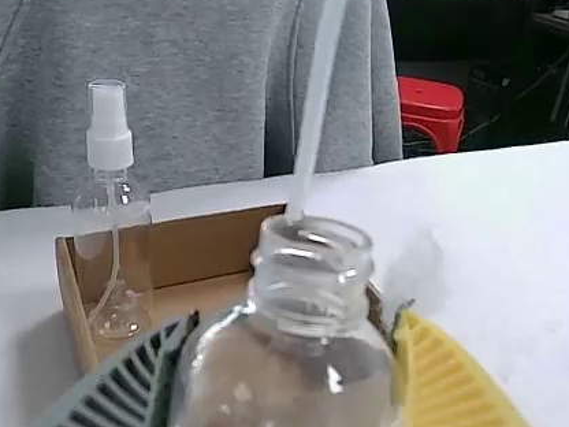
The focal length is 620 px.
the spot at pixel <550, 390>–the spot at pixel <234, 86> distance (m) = 0.32
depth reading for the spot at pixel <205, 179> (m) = 0.56
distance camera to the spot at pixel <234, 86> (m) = 0.52
